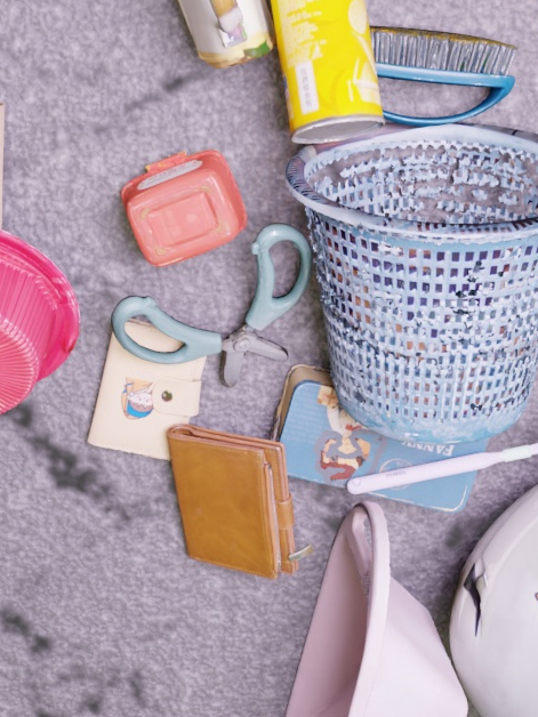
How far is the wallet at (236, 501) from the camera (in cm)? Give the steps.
Edges: (239, 434), (239, 571)
True size parallel to the image plane: about 11.5 cm
Size in pixels = 571 - 434 = 137 px
Focal length: about 1050 px
Depth = focal length * true size / size in pixels = 1050 * 11.5 / 137 = 88.1 cm
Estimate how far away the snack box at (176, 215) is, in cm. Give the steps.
Edges: (130, 226), (237, 185)
True size parallel to the image plane: about 9.0 cm
Size in pixels = sqrt((237 - 130)^2 + (226 - 185)^2) = 115 px
Depth = focal length * true size / size in pixels = 1050 * 9.0 / 115 = 82.2 cm
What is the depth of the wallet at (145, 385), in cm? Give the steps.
Edges: (150, 324), (120, 451)
True size parallel to the image plane: about 11.2 cm
Size in pixels = sqrt((150 - 120)^2 + (451 - 324)^2) = 130 px
Depth = focal length * true size / size in pixels = 1050 * 11.2 / 130 = 90.5 cm
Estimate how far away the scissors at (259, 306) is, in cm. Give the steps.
Edges: (117, 342), (308, 245)
True size parallel to the image plane: about 17.1 cm
Size in pixels = sqrt((308 - 117)^2 + (342 - 245)^2) = 214 px
Depth = focal length * true size / size in pixels = 1050 * 17.1 / 214 = 83.9 cm
